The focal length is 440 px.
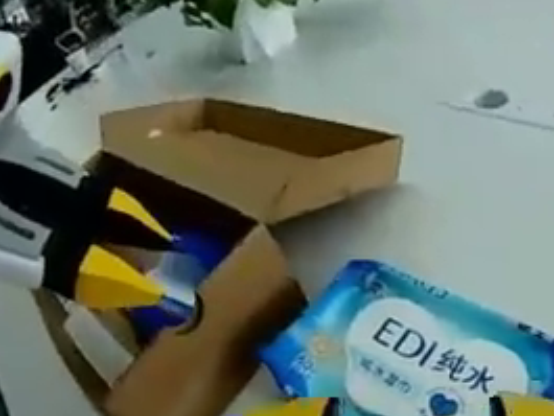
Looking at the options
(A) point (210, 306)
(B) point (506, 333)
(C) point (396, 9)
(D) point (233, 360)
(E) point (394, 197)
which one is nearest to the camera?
(B) point (506, 333)

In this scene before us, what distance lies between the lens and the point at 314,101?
0.57m

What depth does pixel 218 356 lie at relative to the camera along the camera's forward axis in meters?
0.27

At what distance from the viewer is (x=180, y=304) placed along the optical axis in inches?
11.50

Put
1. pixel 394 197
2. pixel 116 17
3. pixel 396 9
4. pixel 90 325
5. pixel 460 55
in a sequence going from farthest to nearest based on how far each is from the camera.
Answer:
pixel 116 17
pixel 396 9
pixel 460 55
pixel 394 197
pixel 90 325

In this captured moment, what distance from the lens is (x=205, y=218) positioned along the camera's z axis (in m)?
0.34

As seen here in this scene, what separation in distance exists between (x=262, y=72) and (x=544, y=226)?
0.54 metres

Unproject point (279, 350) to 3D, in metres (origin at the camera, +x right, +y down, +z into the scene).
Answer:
(-0.002, 0.084, 0.254)

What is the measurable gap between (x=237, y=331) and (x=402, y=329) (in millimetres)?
106

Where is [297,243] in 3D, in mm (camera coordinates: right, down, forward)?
(18, 31, 386)

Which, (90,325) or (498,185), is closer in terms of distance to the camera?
(90,325)

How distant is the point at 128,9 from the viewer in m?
5.40

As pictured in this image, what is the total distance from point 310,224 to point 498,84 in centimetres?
28.6

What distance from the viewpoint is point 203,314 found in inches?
10.17

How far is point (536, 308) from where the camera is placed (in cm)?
25.1

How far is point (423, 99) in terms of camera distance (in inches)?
19.21

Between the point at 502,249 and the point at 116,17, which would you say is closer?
the point at 502,249

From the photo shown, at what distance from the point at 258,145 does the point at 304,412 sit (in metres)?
0.41

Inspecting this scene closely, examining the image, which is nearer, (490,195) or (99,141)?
(490,195)

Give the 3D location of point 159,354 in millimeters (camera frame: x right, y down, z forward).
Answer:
(-72, 82, 241)

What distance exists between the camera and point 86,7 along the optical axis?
5466 millimetres

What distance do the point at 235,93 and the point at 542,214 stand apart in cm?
50.8

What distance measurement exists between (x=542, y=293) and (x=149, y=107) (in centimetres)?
46.1
